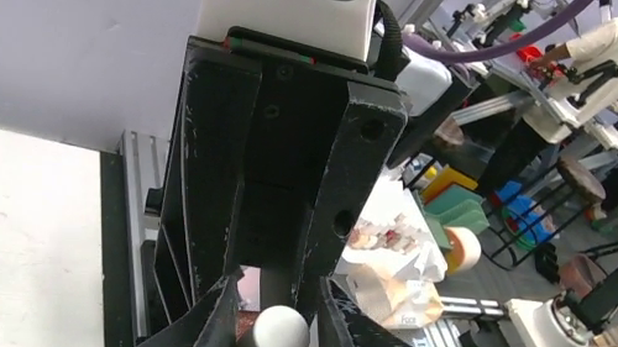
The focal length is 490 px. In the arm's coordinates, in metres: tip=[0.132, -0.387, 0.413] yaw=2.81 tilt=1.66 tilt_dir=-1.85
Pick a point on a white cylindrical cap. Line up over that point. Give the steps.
White cylindrical cap: at (275, 342)
Where the gripper would land: below the image
Gap right in the image: about -0.002 m
Gap up in the image: about -0.022 m, ignoring height (the point only appears above the landing spot because of the viewpoint)
Image right, in the arm's axes = (cos(yaw), sin(yaw)) = (cos(2.81), sin(2.81)) = (-0.946, 0.326)
Image up, in the arm's axes = (-sin(yaw), cos(yaw)) = (-0.326, -0.946)
Move = gap right * image right + gap up * image up = -0.002 * (-0.946, 0.326) + (-0.022) * (-0.326, -0.946) = (0.009, 0.020) m
New position = tip + move = (0.132, -0.387) + (0.009, 0.020) = (0.141, -0.367) m
Length of the move = sqrt(0.009^2 + 0.020^2) = 0.022 m
Lined up to begin with (within 0.02 m)? 0.022 >= 0.02, so no
